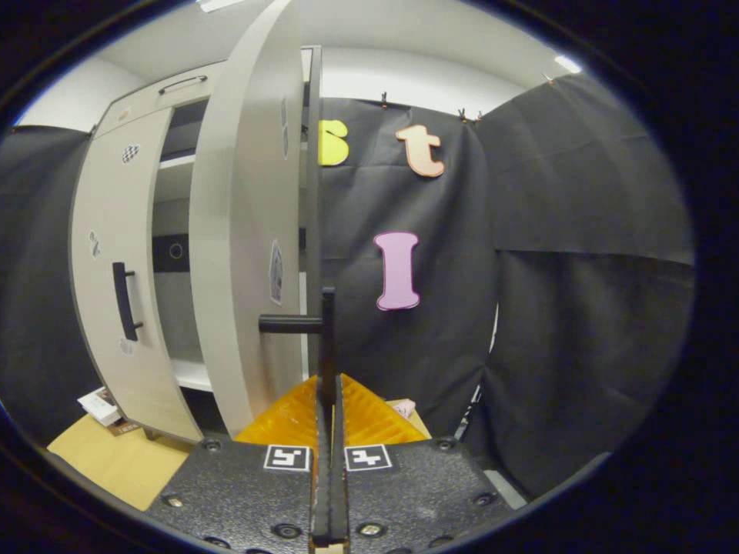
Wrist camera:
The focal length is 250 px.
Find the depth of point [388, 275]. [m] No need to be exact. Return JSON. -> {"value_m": 0.35}
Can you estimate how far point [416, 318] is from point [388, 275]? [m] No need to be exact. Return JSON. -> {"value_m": 0.09}
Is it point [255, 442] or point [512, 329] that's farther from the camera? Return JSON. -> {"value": "point [512, 329]"}
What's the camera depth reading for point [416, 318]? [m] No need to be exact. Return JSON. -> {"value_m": 0.37}
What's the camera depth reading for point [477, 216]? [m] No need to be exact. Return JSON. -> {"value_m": 0.37}
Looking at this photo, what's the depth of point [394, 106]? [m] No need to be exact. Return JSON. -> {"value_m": 0.34}
